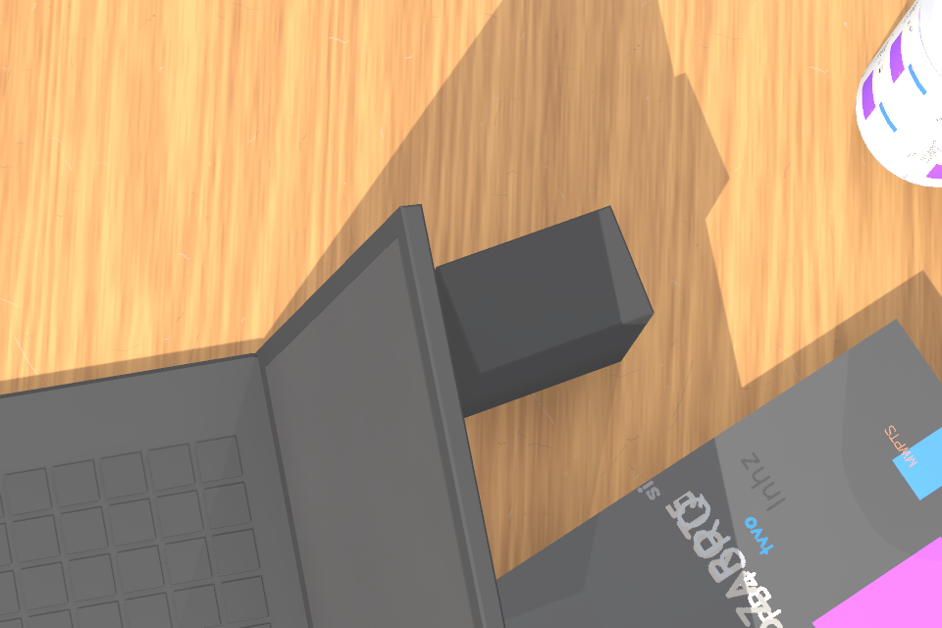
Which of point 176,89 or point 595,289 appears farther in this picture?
point 176,89

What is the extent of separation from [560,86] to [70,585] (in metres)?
0.291

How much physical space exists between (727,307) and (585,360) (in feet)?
0.259

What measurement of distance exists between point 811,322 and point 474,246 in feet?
0.467

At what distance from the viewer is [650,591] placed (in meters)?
1.380

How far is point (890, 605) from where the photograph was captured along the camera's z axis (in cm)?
138.9

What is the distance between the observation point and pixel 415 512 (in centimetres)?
124.3

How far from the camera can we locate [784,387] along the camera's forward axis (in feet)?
4.721

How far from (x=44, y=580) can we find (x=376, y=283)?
212 millimetres

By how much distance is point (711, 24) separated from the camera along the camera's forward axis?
1.473m

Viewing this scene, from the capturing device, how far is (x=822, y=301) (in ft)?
4.755

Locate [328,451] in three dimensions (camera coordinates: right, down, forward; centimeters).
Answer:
(-5.4, 5.2, 133.0)

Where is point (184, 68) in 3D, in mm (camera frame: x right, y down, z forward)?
(-117, -101, 1442)

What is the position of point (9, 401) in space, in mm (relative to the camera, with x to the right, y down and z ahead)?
(-182, 35, 1390)

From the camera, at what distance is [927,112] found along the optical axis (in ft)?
4.549

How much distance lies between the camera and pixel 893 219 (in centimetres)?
146.1

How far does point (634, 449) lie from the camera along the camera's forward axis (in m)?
1.426

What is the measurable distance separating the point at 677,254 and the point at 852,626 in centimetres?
17.3

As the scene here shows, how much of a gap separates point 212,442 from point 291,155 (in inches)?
5.01
